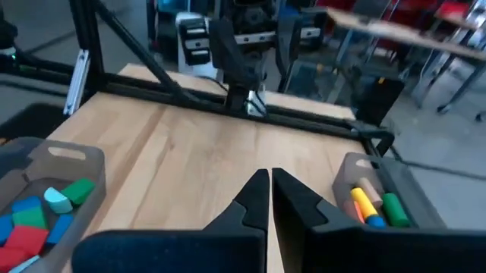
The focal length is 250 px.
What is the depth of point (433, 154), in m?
2.404
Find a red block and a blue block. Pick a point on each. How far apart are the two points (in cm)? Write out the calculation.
Red block: at (26, 240), depth ≈ 30.8 cm
Blue block: at (64, 220), depth ≈ 33.9 cm
Gap in the image plane ≈ 2.9 cm
Depth gap = 33.9 − 30.8 = 3.1 cm
Total distance = √(gap in the image plane² + depth gap²) = √(2.9² + 3.1²) = 4.2 cm
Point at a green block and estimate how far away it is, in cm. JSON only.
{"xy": [80, 189], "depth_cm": 38.2}
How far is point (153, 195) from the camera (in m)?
0.428
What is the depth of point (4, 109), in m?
0.510
